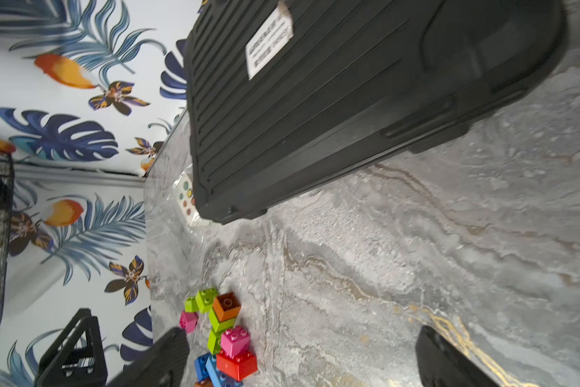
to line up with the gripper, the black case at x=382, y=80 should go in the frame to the left.
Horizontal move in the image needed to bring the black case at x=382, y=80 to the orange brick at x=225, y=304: left.
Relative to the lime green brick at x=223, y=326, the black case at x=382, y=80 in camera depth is closer.
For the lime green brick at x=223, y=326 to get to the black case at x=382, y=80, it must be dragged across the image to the right.
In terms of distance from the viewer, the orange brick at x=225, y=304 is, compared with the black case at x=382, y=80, farther.
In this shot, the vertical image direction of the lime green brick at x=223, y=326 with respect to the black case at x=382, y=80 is down.
